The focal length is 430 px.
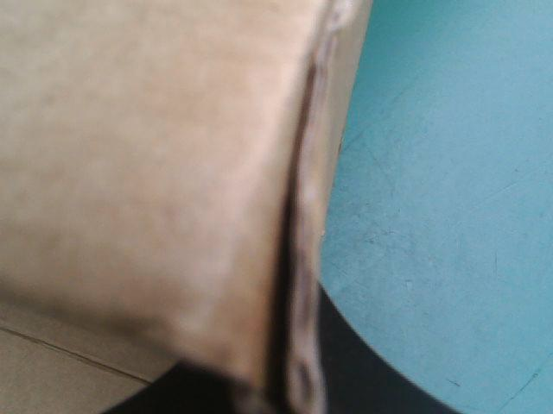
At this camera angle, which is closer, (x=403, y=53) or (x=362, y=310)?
(x=362, y=310)

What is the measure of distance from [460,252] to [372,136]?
0.078m

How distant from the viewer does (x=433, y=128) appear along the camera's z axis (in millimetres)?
245

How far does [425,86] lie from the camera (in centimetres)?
25.5

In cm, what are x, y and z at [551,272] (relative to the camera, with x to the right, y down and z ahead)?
(13.6, 4.2, 21.3)

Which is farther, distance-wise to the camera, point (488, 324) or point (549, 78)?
point (549, 78)

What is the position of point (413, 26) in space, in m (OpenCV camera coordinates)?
(0.087, -0.102, 0.272)

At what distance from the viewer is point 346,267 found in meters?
0.218

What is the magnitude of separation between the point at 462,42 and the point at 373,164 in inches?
3.97

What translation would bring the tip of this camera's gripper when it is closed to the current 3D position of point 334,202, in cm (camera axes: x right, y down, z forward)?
(3.1, -2.4, 10.9)

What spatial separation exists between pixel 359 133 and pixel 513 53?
10.8cm

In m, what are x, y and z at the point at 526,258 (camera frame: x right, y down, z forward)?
(0.126, 0.036, 0.216)

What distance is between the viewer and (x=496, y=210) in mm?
226

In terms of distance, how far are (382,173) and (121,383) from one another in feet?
0.542

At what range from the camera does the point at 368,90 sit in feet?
0.841

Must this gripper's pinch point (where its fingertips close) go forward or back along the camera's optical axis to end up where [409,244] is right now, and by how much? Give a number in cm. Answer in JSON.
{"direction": "forward", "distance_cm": 9.9}

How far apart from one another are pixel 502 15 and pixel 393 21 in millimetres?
68

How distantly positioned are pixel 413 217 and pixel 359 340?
0.512ft

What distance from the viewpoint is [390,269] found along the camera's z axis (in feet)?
0.712

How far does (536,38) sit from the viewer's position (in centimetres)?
26.3

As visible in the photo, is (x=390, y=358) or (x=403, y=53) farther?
(x=403, y=53)

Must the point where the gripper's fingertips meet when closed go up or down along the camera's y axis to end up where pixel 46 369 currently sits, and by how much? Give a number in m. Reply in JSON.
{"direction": "down", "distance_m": 0.051}

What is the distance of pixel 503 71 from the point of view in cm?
25.6

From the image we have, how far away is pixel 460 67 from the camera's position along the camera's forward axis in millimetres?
259

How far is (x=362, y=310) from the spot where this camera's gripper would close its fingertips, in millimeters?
101
